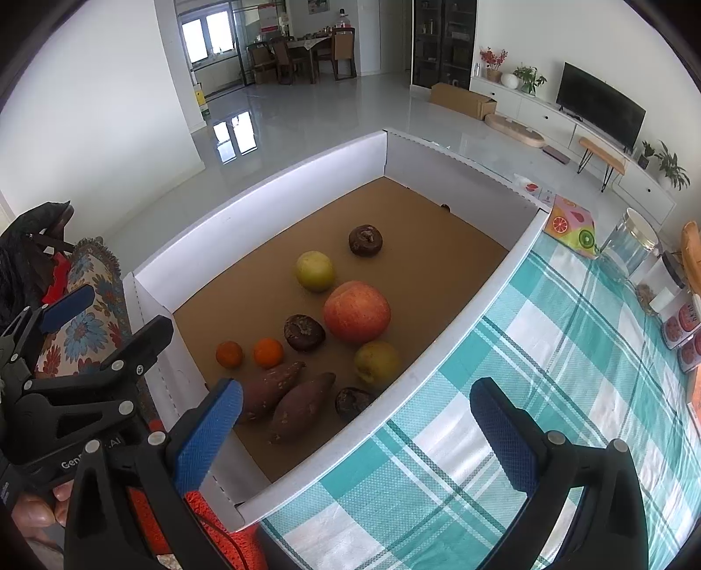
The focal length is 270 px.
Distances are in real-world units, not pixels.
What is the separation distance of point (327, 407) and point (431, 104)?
9.996ft

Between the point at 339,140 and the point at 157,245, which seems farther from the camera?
the point at 339,140

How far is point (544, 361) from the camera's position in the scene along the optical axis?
0.910 ft

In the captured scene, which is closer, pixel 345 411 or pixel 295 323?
pixel 345 411

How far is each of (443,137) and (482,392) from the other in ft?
7.227

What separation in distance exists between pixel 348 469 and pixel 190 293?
0.313m

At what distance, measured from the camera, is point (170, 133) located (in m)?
1.224

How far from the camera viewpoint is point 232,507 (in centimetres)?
13.3

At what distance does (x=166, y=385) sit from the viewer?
0.182 meters

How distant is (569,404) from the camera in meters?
0.243

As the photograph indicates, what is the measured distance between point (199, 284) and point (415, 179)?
1.280 ft

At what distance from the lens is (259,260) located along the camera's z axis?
373 mm

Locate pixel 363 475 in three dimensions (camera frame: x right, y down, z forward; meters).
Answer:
(0.008, 0.173, 0.228)

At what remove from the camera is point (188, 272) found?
0.318 meters

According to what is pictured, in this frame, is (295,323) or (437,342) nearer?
(437,342)

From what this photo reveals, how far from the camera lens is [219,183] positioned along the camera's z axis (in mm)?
1492

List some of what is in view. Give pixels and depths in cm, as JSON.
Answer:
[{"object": "green checked cloth", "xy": [570, 350], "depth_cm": 28.0}, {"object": "apple", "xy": [357, 312], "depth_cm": 25.4}, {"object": "round green fruit", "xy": [315, 270], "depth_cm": 31.3}, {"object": "big white box", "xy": [495, 281], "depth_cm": 22.4}, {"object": "small yellow-green pear", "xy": [377, 362], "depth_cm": 24.5}]

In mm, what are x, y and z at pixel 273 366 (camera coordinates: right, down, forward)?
(-88, 70, 277)
